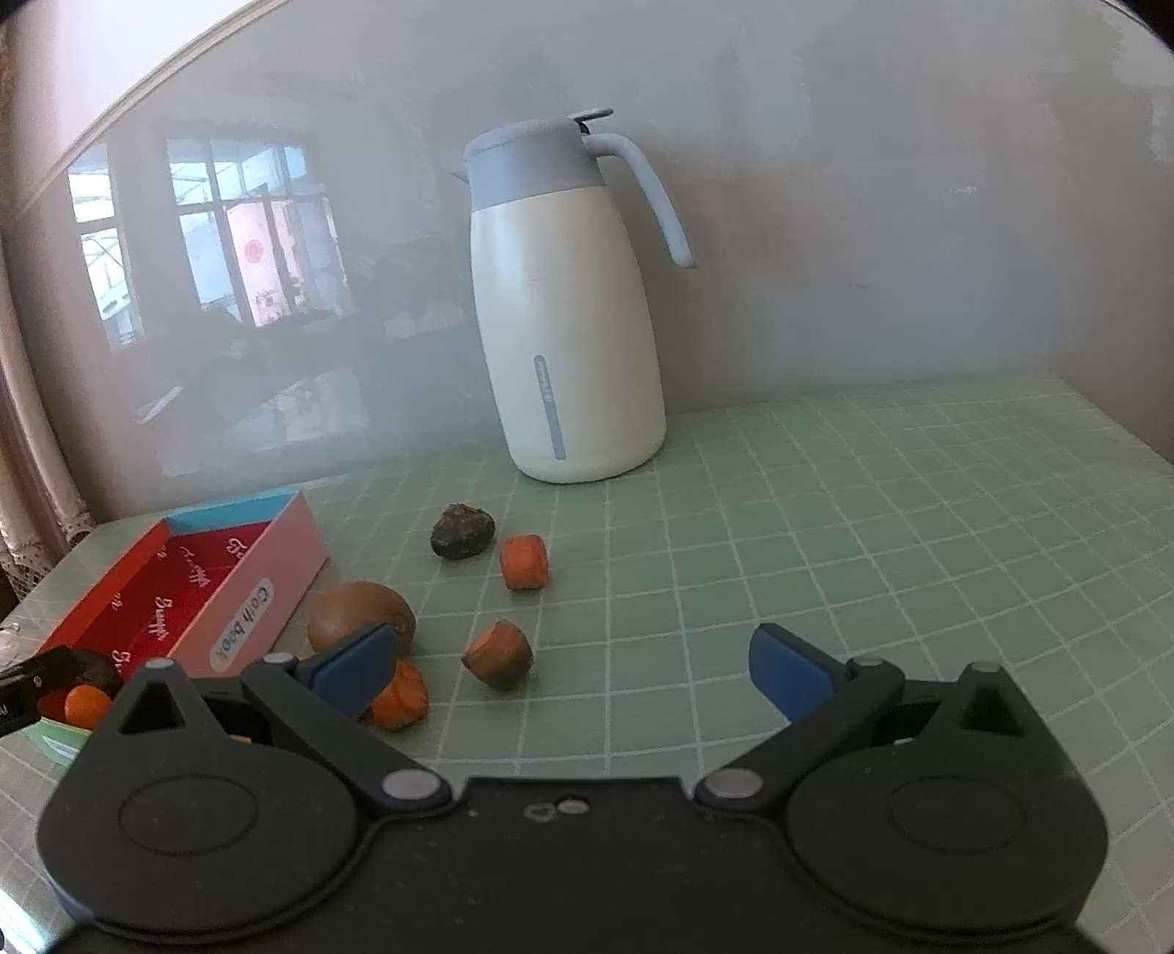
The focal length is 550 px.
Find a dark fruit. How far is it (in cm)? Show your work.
Location: (462, 531)
Edges: (435, 524), (490, 542)
Size in pixels = √((490 - 435)² + (542 - 524)²) = 58 px
Physical size ≈ 3.9 cm
Distance = focal length × physical size / size in pixels = 550 × 3.9 / 58 = 37.0 cm
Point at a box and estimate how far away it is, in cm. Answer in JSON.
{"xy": [144, 607], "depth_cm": 34.1}
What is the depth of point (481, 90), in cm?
38.3
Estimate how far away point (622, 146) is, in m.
0.314
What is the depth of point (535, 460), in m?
0.413
